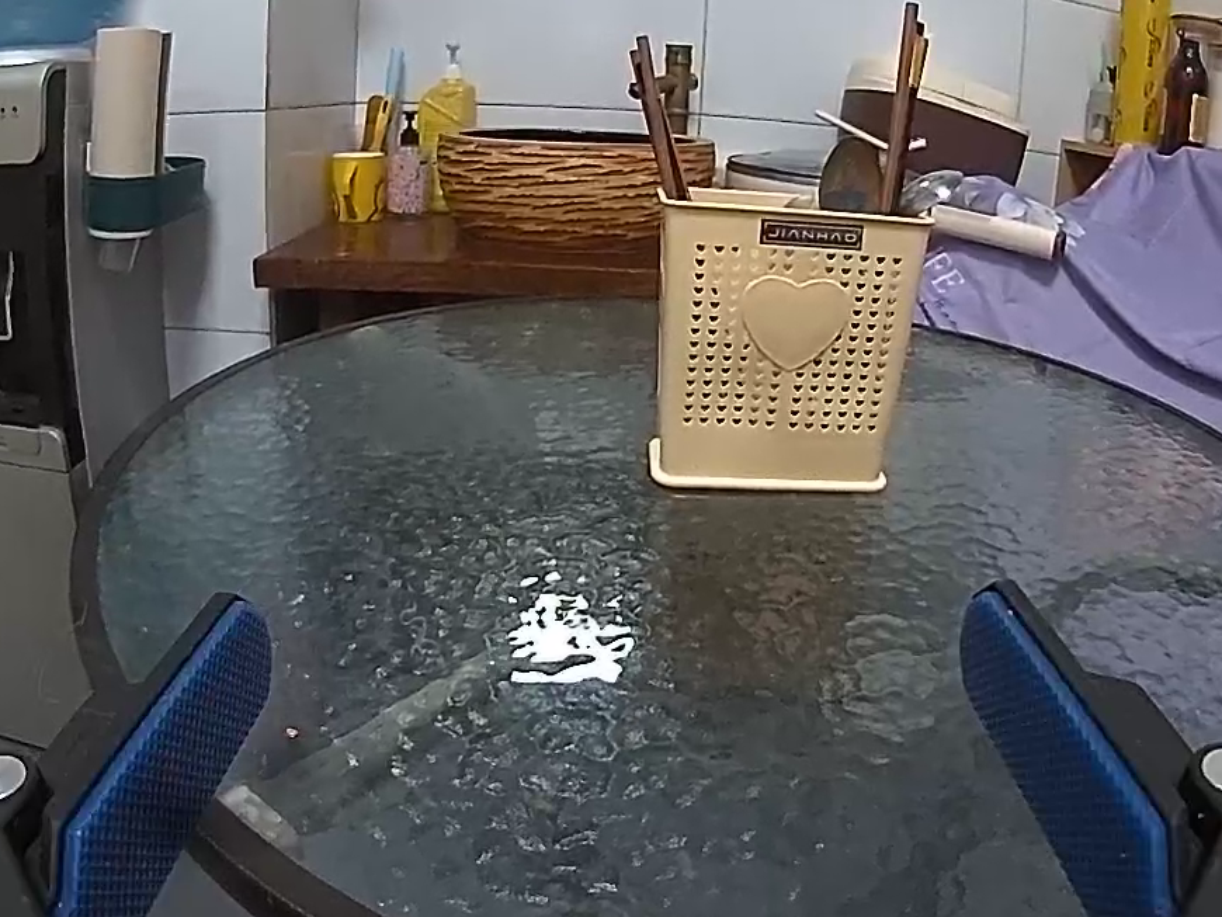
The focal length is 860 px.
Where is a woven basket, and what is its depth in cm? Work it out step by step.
Location: (514, 184)
Opposite edges: (548, 129), (548, 245)
Apparent size = 245 - 129 = 116 px
Physical size ≈ 14.3 cm
Distance from the camera = focal length * physical size / apparent size = 860 * 14.3 / 116 = 106.0 cm
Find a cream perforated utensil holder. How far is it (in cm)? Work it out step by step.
Location: (787, 305)
Opposite edges: (659, 336), (906, 348)
Apparent size = sqrt((906 - 659)^2 + (348 - 336)^2) = 247 px
Physical size ≈ 13.3 cm
Distance from the camera = focal length * physical size / apparent size = 860 * 13.3 / 247 = 46.3 cm
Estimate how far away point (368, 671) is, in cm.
30.0
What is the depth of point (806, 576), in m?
0.385
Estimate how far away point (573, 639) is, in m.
0.332
